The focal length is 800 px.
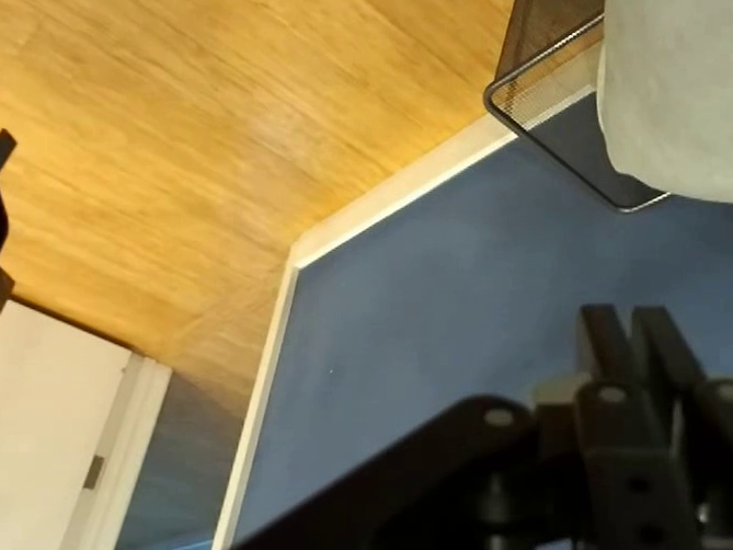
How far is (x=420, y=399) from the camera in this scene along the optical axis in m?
1.157

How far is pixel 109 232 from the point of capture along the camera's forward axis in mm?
1846

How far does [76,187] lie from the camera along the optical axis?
1.725 metres

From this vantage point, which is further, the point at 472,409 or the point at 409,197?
the point at 409,197

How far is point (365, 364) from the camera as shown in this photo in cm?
132.3

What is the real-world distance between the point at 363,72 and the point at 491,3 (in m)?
0.256

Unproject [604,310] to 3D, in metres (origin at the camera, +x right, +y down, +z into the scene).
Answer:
(0.049, 0.007, 0.160)

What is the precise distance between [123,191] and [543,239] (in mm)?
966

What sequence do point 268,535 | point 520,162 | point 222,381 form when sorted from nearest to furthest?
point 268,535 → point 520,162 → point 222,381

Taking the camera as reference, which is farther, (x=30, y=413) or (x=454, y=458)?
(x=30, y=413)

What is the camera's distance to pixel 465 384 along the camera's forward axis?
3.566 ft

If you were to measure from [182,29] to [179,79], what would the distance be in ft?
0.371

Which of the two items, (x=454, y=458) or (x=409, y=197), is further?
(x=409, y=197)

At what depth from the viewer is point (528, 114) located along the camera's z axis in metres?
1.017

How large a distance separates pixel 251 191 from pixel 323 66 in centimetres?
38.1

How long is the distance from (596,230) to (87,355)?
1.597m

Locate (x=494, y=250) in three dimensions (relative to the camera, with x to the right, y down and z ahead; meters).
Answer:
(0.190, -0.036, 1.175)

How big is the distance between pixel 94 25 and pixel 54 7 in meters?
0.061

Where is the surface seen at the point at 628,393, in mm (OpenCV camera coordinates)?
(42, 19, 124)

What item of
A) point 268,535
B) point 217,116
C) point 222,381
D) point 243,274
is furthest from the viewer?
point 222,381

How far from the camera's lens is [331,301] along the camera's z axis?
153.2 centimetres

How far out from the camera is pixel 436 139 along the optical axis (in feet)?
4.758

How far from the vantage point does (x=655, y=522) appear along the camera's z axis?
8.7 centimetres
